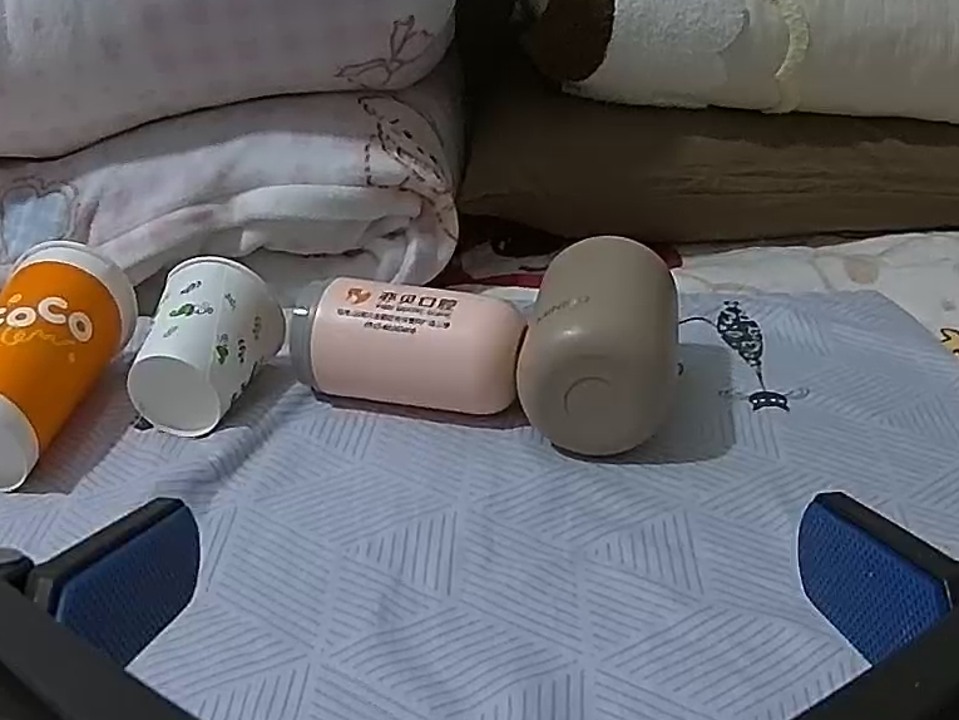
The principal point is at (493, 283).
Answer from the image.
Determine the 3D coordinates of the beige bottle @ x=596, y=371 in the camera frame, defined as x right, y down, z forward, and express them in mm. [46, 33, 410]
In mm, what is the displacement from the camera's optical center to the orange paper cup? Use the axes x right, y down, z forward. [-224, 7, 459]
